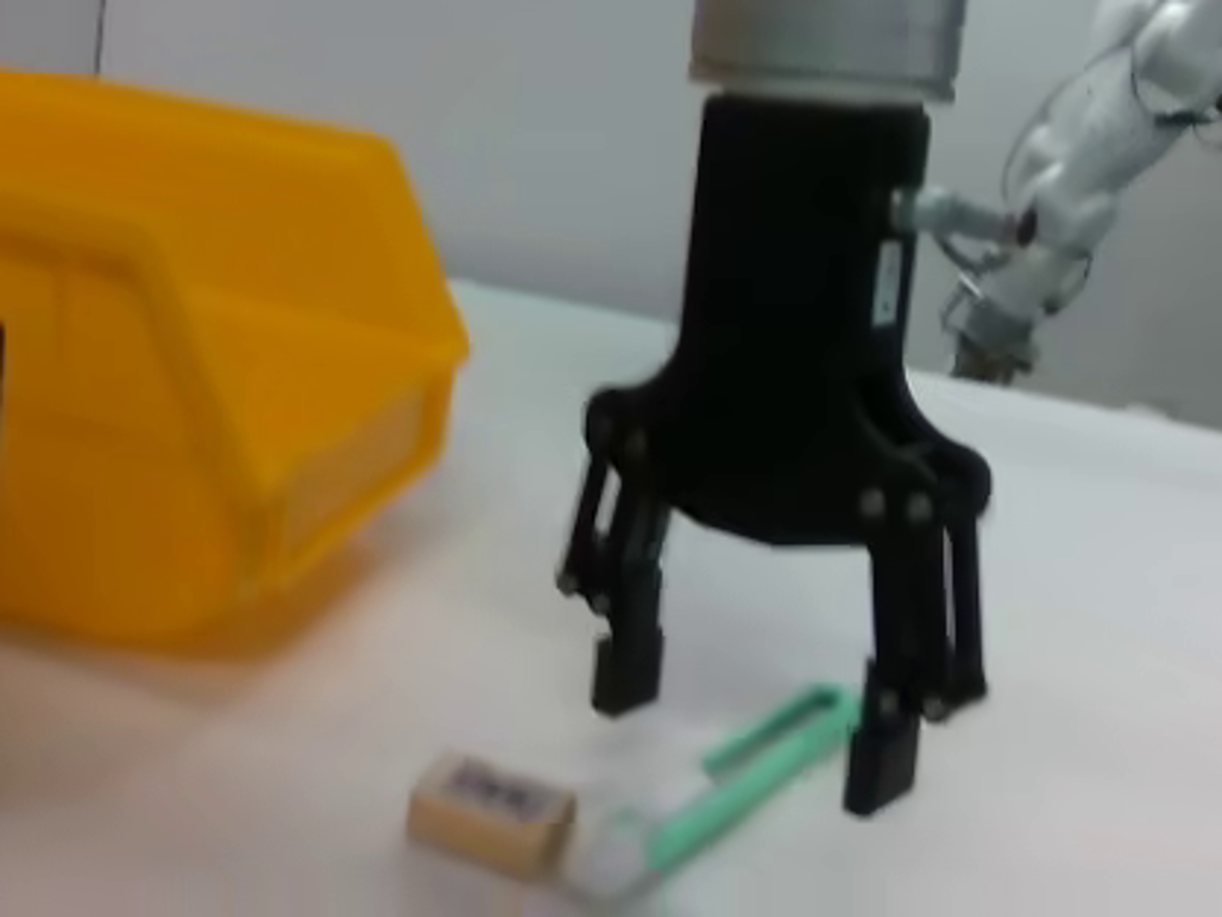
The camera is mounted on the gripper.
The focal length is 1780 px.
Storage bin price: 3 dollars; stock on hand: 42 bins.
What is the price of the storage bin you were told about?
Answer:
3 dollars
gripper aperture needed for the thing at x=487, y=812 in inches? Just the number.
Answer:
0.9
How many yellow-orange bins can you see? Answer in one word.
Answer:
One
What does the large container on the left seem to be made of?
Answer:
It seems to be made of plastic.
What is the direct line distance between the thing at x=713, y=795 and the thing at x=487, y=812 in inches? Just the number.
Answer:
2.2
How long would the thing at x=487, y=812 be if I held it up to a ruler in inches? Just the number.
Answer:
1.4
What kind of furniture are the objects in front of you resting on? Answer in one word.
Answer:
Table
